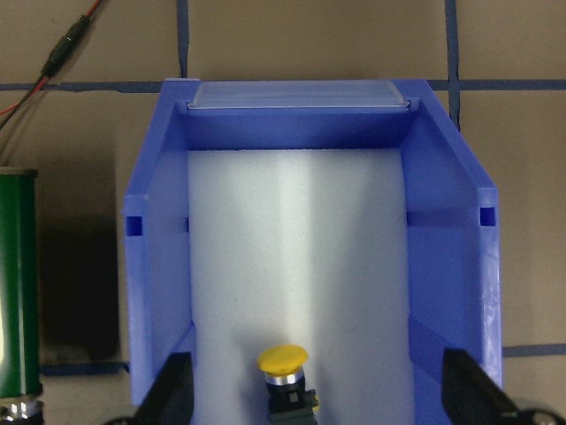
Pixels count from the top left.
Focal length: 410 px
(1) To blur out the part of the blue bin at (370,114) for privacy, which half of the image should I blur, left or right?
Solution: Right.
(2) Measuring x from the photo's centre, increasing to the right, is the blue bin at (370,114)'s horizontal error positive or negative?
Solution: Positive.
